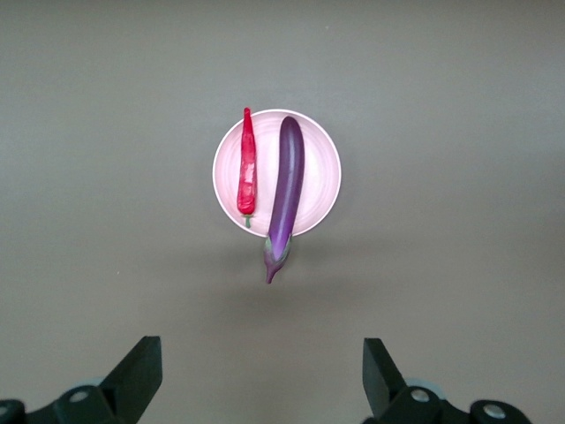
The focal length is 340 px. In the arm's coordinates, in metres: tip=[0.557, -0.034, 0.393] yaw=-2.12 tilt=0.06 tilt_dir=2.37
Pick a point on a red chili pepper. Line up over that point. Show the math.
Red chili pepper: pixel (248, 171)
Spot straight below the gripper: (281, 225)
Gap right in the picture ≈ -0.049 m
Gap up in the picture ≈ 0.077 m
Picture right, in the arm's axes = (cos(yaw), sin(yaw)) = (cos(-2.12), sin(-2.12)) = (-0.522, -0.853)
Picture up, in the arm's axes = (-sin(yaw), cos(yaw)) = (0.853, -0.522)
Move = gap right × picture right + gap up × picture up = -0.049 × (-0.522, -0.853) + 0.077 × (0.853, -0.522) = (0.091, 0.002) m
Target = tip + move = (0.557, -0.034) + (0.091, 0.002) = (0.648, -0.032) m
Distance to move = √(0.091² + 0.002²) = 0.091 m
Lined up to begin with (within 0.02 m)? 0.091 ≥ 0.02, so no
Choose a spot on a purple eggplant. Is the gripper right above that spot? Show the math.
Purple eggplant: pixel (291, 141)
Spot straight below the gripper: (281, 225)
Gap right in the picture ≈ 0.017 m
Gap up in the picture ≈ 0.118 m
Picture right, in the arm's axes = (cos(yaw), sin(yaw)) = (cos(-2.12), sin(-2.12)) = (-0.522, -0.853)
Picture up, in the arm's axes = (-sin(yaw), cos(yaw)) = (0.853, -0.522)
Move = gap right × picture right + gap up × picture up = 0.017 × (-0.522, -0.853) + 0.118 × (0.853, -0.522) = (0.092, -0.076) m
Target = tip + move = (0.557, -0.034) + (0.092, -0.076) = (0.649, -0.110) m
Distance to move = √(0.092² + (-0.076)²) = 0.119 m
Lined up (within 0.02 m)? 0.119 ≥ 0.02, so no
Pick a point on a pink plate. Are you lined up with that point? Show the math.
Pink plate: pixel (322, 168)
Spot straight below the gripper: (281, 225)
Gap right in the picture ≈ 0.066 m
Gap up in the picture ≈ 0.080 m
Picture right, in the arm's axes = (cos(yaw), sin(yaw)) = (cos(-2.12), sin(-2.12)) = (-0.522, -0.853)
Picture up, in the arm's axes = (-sin(yaw), cos(yaw)) = (0.853, -0.522)
Move = gap right × picture right + gap up × picture up = 0.066 × (-0.522, -0.853) + 0.080 × (0.853, -0.522) = (0.034, -0.098) m
Target = tip + move = (0.557, -0.034) + (0.034, -0.098) = (0.591, -0.132) m
Distance to move = √(0.034² + (-0.098)²) = 0.104 m
Lined up (within 0.02 m)? 0.104 ≥ 0.02, so no
